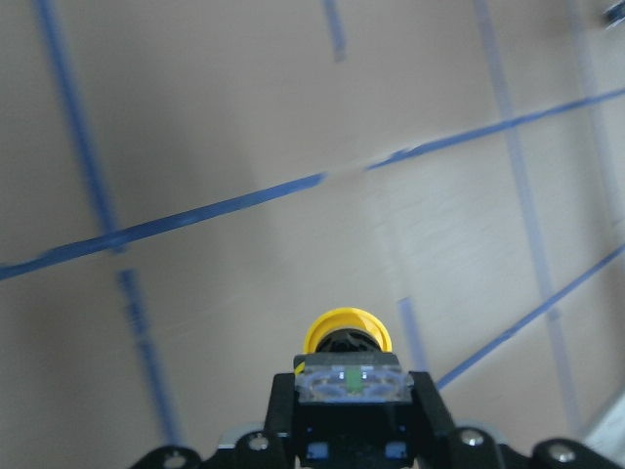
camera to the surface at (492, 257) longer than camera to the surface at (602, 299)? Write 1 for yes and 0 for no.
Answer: 0
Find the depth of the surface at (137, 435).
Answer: 12.3 inches.
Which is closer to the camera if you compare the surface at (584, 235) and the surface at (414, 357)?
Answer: The surface at (414, 357).
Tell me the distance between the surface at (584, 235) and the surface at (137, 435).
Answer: 24.9 inches.
